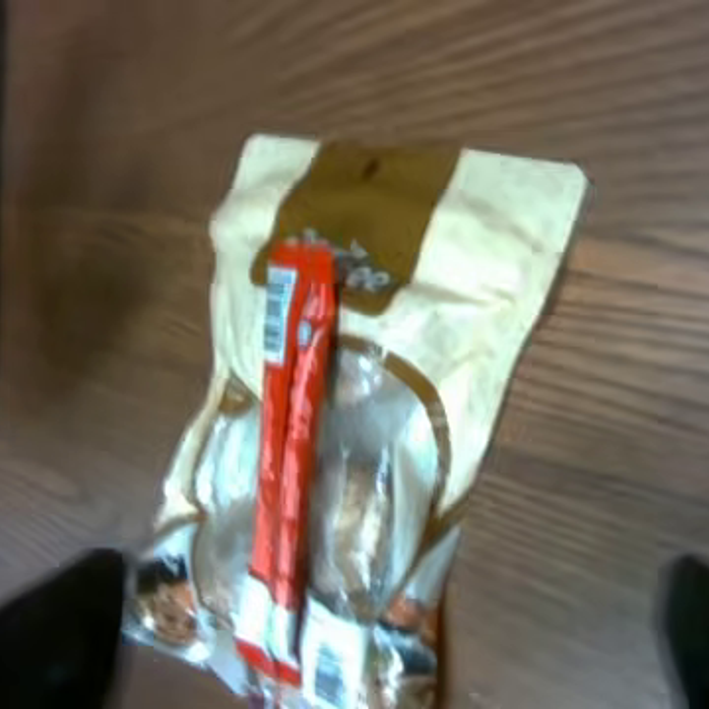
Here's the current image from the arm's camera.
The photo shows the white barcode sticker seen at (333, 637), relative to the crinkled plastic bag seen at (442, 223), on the left.
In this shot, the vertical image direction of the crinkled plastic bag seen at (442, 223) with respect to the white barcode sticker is up.
